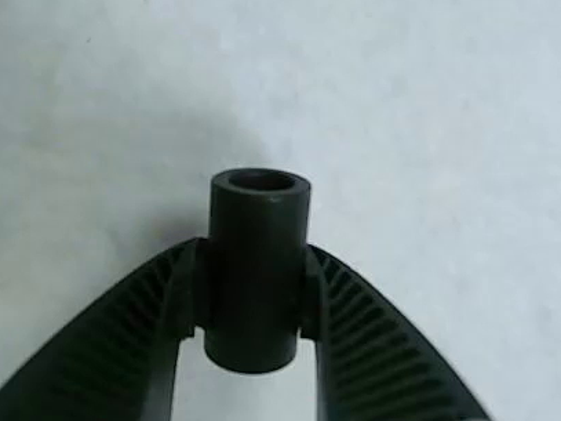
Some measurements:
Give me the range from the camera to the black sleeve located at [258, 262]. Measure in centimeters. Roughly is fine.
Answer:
12 cm
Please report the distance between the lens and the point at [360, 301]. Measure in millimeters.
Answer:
115 mm
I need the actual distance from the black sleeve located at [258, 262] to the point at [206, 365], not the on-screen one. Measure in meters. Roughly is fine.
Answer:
0.04 m
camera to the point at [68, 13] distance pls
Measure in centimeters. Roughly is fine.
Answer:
14 cm
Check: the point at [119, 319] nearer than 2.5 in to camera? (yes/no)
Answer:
no
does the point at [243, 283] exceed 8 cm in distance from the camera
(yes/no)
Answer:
yes
